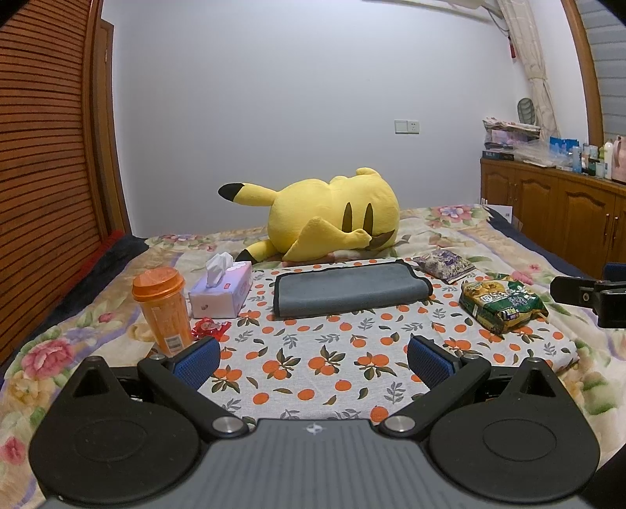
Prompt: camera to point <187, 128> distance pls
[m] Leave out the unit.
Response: 1.61

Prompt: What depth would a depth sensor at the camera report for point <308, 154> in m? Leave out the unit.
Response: 1.75

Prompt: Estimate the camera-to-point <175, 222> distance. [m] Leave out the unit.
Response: 1.84

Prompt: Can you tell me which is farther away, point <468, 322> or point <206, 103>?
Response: point <206, 103>

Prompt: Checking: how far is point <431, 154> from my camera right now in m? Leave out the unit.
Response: 1.78

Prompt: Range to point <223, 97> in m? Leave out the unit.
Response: 1.56

